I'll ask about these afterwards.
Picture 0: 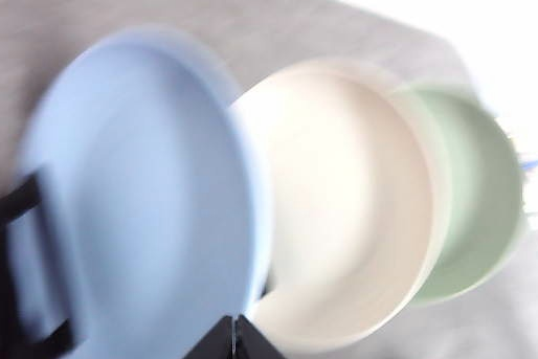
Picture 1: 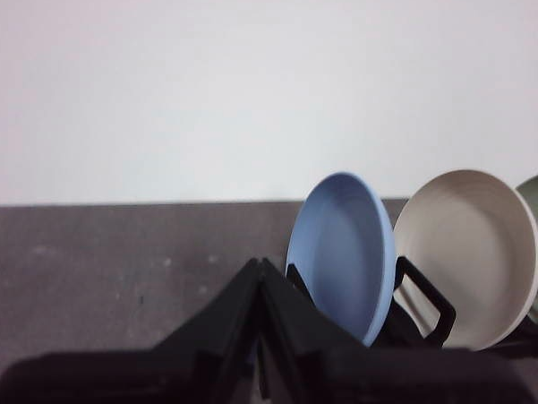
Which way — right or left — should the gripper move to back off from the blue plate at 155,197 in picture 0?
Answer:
right
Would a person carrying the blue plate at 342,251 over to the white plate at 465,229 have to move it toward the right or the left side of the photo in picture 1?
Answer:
right
